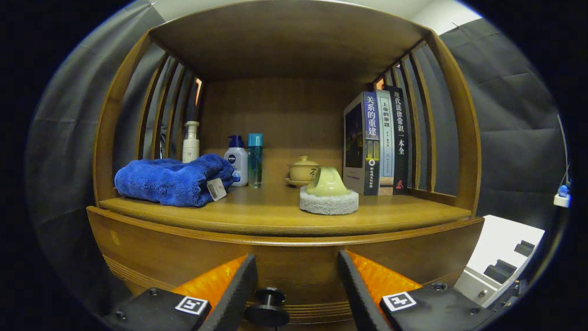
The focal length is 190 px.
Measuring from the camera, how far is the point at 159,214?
0.561 ft

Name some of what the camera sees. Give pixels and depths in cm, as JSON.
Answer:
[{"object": "countertop", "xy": [281, 211], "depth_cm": 22.5}, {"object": "drawer", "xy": [291, 266], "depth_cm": 14.2}]

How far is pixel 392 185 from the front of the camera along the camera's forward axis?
1.156 ft

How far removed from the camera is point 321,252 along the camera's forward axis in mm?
143

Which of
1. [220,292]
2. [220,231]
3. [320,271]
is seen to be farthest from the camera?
[220,231]

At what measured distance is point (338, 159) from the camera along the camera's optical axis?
54.3 cm

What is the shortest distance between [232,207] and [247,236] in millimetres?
87

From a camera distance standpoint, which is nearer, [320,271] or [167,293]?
[167,293]

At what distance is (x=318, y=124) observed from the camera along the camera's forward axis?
1.777 ft

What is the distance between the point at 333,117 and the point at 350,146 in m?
0.14

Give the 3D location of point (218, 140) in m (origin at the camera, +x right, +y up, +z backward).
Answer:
(-0.231, 0.091, -0.543)

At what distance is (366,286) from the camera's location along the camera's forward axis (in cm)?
8.2

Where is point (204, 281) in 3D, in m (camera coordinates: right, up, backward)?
(-0.058, -0.082, -0.087)

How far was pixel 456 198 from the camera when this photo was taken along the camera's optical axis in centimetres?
20.4

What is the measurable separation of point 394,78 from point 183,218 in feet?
1.78

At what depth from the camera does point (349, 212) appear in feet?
0.71

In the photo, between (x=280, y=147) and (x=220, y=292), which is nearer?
(x=220, y=292)

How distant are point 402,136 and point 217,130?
50.4 cm
